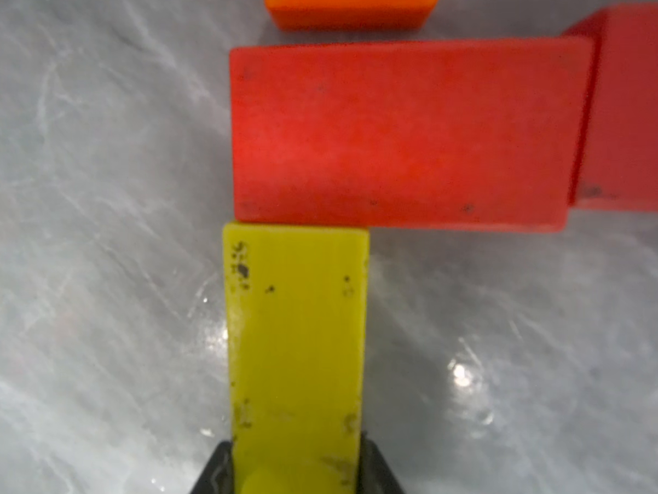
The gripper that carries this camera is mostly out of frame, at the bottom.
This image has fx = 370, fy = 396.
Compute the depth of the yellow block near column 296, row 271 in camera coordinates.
0.071 m
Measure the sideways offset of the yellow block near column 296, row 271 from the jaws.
0.002 m right
